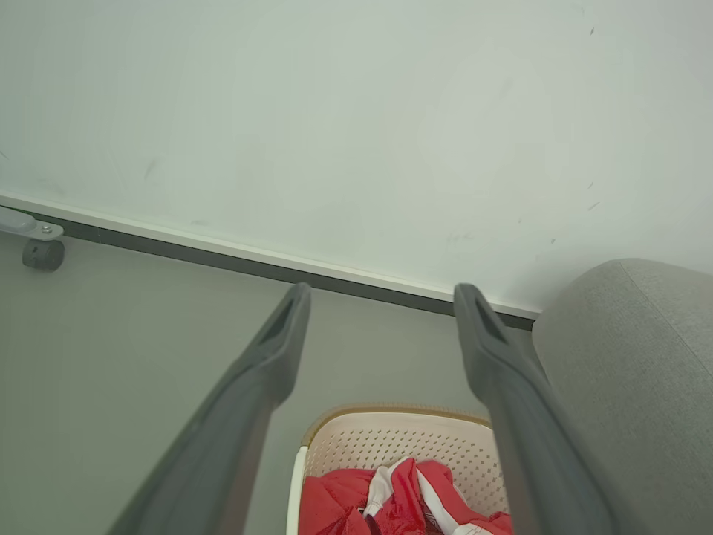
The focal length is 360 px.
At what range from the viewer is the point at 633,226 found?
2.205ft

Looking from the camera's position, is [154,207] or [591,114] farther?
[154,207]

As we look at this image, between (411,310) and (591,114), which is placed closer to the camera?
(591,114)

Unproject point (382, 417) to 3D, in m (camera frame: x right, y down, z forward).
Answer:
(0.034, 0.192, 0.451)

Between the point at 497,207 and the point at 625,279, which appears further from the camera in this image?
the point at 497,207

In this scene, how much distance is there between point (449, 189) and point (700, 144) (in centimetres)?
44.2

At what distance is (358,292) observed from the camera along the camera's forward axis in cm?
77.4

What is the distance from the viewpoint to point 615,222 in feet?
2.195

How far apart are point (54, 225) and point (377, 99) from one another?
57.9 centimetres

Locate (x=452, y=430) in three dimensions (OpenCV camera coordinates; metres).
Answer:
(0.133, 0.224, 0.476)

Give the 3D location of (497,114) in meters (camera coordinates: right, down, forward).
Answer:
(0.225, -0.243, 0.561)

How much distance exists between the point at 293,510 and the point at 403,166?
1.679 feet

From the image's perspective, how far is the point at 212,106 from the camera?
1.852 ft

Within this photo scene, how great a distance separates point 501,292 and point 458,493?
439mm

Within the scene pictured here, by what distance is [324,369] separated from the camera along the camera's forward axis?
63.3 centimetres

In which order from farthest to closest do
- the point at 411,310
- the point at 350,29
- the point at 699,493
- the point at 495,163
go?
the point at 411,310
the point at 495,163
the point at 350,29
the point at 699,493

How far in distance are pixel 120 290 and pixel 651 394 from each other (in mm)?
828

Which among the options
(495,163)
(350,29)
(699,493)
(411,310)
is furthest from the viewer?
(411,310)

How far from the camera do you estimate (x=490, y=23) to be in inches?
19.35

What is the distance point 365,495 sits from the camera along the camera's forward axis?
46.1cm

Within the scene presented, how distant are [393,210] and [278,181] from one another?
20.8cm

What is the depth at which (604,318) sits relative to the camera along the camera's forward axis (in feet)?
1.734

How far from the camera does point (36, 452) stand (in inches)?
17.04
